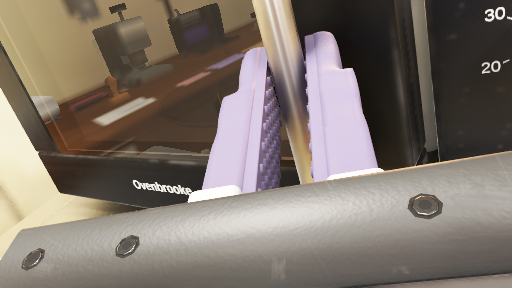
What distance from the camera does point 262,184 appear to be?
9.5cm

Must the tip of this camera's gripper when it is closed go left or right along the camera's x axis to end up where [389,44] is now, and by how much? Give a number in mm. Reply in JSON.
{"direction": "right", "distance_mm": 37}

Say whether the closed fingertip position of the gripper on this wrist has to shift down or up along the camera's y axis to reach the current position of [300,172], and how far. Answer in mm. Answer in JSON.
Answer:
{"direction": "down", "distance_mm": 42}

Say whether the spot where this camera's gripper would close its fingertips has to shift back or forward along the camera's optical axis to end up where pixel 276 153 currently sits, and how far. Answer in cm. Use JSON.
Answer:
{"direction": "back", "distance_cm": 2.8}

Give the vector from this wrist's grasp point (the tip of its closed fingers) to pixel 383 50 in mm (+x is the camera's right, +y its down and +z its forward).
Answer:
(35, -5, 2)

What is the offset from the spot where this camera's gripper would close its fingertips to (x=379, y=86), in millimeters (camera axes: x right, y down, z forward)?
(36, 8, 10)

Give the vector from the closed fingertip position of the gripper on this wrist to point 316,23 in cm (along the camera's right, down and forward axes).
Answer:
(1.1, -1.9, 1.1)

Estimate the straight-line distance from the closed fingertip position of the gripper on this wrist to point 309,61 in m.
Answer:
0.02

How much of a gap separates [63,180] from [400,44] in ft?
1.09

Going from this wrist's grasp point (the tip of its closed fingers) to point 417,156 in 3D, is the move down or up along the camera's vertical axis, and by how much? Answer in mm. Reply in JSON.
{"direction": "down", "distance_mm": 37}

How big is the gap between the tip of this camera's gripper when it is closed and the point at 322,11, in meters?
0.03

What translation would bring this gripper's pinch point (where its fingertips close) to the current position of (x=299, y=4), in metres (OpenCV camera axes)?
(0.004, -0.026, 0.011)

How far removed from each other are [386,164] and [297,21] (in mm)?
74

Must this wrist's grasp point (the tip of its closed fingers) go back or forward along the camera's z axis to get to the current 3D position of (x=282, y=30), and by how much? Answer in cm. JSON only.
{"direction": "back", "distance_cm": 2.7}

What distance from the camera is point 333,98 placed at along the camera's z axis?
106mm

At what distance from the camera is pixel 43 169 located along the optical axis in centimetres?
119.5

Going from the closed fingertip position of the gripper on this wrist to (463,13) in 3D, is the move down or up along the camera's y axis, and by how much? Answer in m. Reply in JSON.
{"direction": "up", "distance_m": 0.031}

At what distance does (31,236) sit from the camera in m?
0.08

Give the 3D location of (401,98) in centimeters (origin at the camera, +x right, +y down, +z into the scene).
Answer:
(5.9, -1.8, 15.7)
